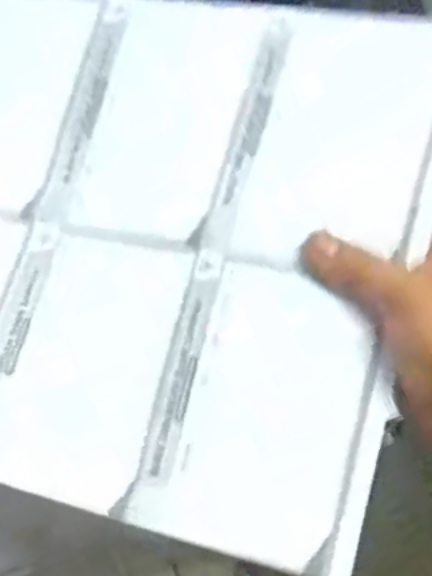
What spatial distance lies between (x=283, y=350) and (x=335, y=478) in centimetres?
7.2

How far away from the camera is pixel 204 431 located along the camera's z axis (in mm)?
448

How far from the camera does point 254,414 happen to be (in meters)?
0.45

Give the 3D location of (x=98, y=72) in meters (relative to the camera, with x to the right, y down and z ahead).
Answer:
(-0.073, -0.131, 0.522)

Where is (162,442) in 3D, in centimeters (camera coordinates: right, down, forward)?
(-2.9, 8.3, 44.8)

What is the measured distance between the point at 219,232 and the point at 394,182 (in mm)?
96

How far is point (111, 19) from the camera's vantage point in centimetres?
53.2

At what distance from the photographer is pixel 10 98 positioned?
548mm

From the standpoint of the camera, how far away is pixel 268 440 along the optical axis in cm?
44.4

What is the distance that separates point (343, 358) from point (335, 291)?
35 mm

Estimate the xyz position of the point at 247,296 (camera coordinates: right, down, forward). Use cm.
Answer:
(1.7, 0.5, 45.8)

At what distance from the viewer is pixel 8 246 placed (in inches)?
20.01

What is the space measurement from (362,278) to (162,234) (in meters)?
0.12

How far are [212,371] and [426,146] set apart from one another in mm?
162

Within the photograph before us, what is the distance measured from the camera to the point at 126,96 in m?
0.52

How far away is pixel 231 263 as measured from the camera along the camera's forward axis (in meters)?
0.46

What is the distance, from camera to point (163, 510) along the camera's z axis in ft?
1.44
